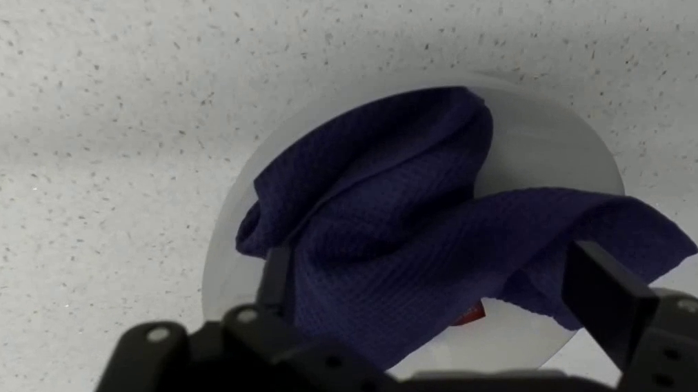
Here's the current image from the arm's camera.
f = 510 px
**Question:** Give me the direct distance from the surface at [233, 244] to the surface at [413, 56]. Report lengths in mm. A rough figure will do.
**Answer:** 133 millimeters

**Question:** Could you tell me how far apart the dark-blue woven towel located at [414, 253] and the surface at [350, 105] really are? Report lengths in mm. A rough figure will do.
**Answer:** 93 millimeters

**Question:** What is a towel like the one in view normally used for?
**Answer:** It's normally used for drying or wiping things.

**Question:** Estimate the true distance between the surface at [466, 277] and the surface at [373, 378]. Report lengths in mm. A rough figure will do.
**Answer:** 145 millimeters

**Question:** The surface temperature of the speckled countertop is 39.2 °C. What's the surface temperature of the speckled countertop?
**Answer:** The speckled countertop's surface temperature is 39.2 °C.

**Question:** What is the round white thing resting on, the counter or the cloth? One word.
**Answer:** Counter

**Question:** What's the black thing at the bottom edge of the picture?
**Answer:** It's the robot's gripper, with its two dark fingers.

